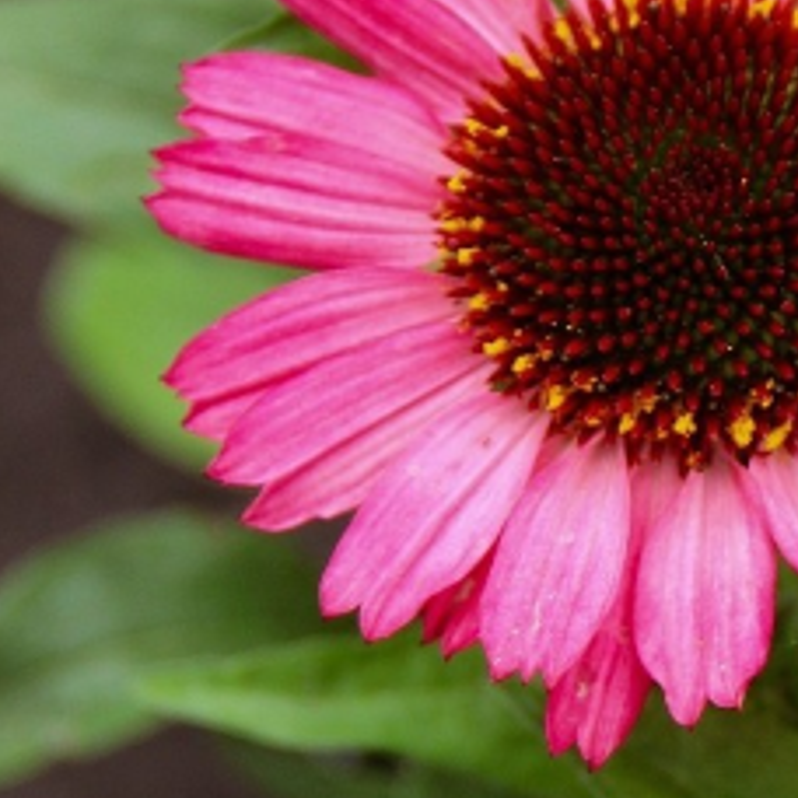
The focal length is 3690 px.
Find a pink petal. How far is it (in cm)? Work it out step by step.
Location: (295, 204)
Opposite edges: (162, 187), (432, 222)
Size in pixels = √((432 − 162)² + (222 − 187)²) = 272 px
True size ≈ 2.2 cm
Distance = focal length × true size ÷ size in pixels = 3690 × 2.2 ÷ 272 = 29.8 cm
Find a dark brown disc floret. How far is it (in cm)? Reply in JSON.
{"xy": [694, 222], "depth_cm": 30.0}
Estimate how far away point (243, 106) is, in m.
0.296
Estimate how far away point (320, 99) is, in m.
0.299
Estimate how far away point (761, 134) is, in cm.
30.3
